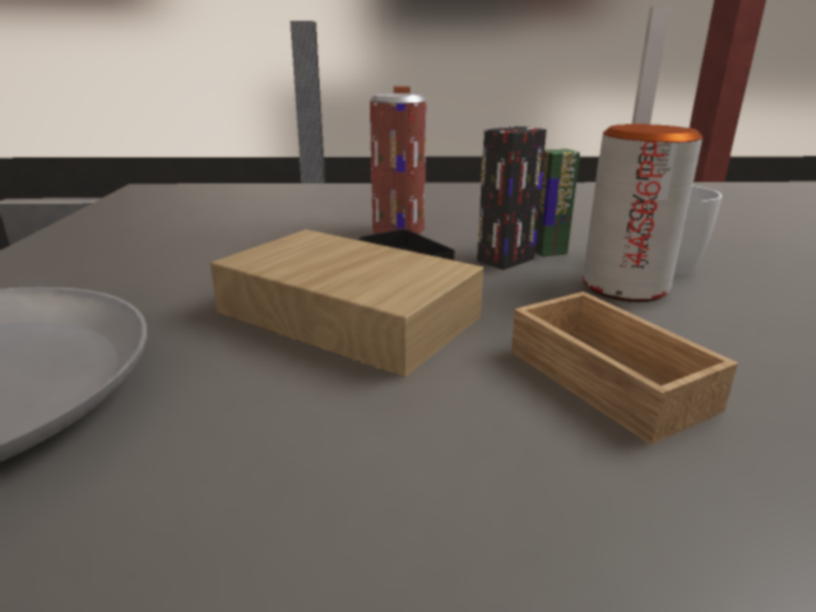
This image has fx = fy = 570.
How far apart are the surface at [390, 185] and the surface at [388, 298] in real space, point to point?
roughly 23.4 cm
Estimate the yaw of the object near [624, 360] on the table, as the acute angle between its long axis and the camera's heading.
roughly 29 degrees
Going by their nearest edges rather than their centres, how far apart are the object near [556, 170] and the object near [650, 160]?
roughly 5.1 cm
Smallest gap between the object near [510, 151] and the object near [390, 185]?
roughly 8.4 cm
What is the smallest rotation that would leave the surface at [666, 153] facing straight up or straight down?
roughly 90 degrees
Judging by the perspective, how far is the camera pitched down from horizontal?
roughly 24 degrees
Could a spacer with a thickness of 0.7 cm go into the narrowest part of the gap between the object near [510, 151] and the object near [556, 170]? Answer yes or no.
yes
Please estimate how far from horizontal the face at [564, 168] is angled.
roughly 90 degrees
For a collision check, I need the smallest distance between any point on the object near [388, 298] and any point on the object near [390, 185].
roughly 11.1 cm
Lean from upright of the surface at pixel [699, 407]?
roughly 0 degrees
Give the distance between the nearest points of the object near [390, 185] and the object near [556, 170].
roughly 11.1 cm
